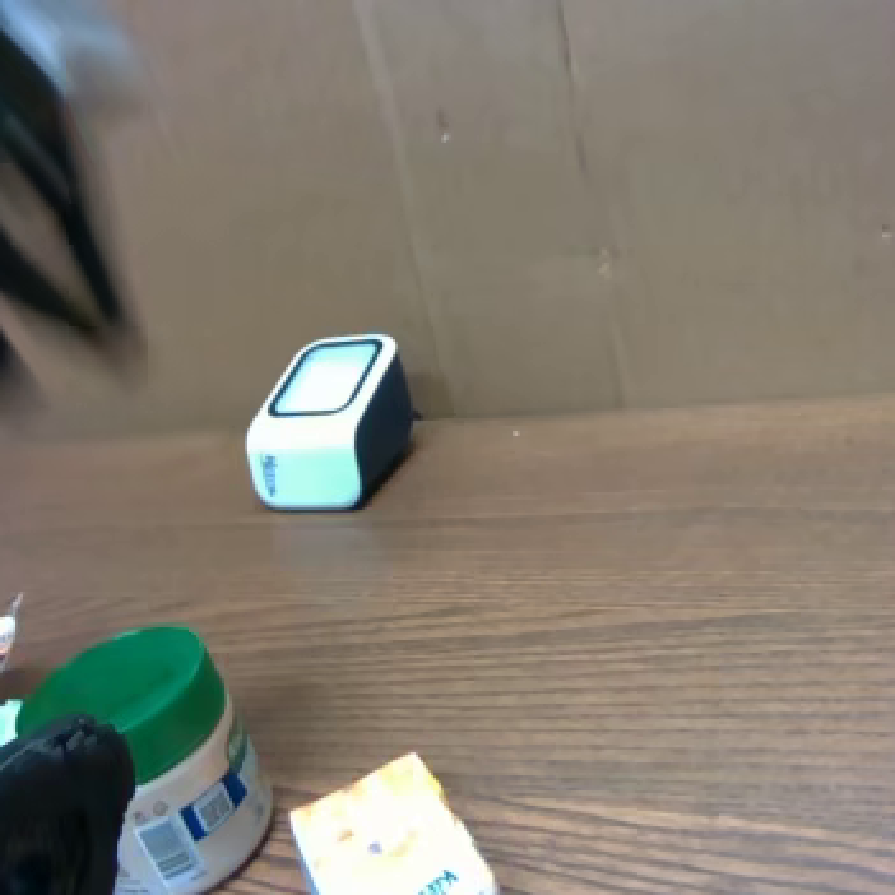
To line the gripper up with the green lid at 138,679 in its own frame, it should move 15 cm left and 13 cm down.
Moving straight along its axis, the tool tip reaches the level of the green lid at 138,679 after 16 cm.
